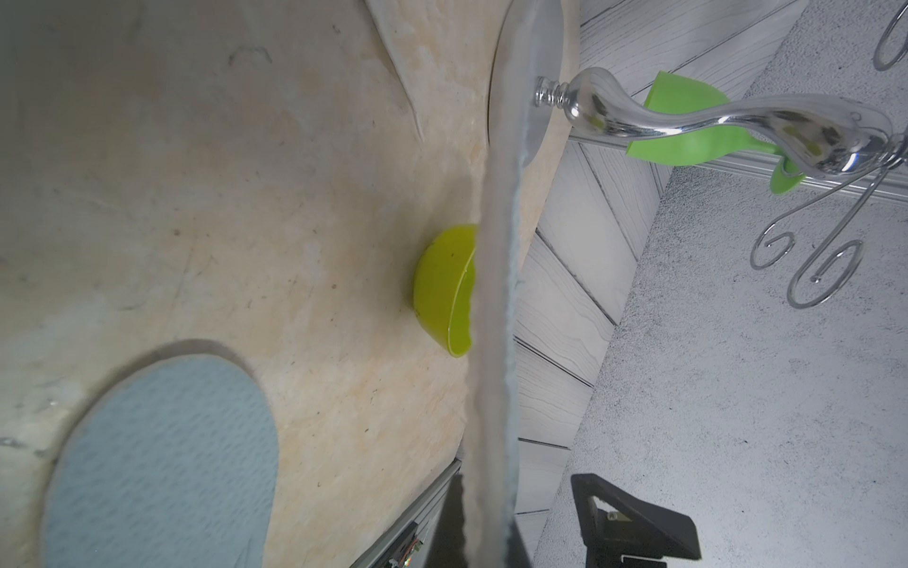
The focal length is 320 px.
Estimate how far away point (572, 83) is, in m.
0.304
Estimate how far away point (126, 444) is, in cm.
11.7
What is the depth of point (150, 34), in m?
0.091
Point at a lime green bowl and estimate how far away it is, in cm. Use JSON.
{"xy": [446, 273], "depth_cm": 22.7}
